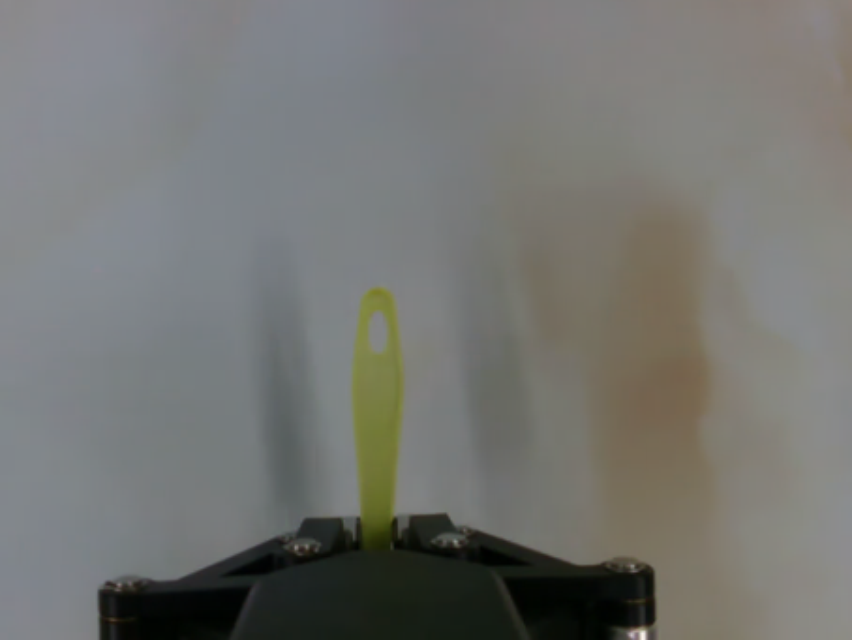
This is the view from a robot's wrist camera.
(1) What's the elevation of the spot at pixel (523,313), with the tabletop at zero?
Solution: 0.0 cm
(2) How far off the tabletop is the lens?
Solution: 30.9 cm
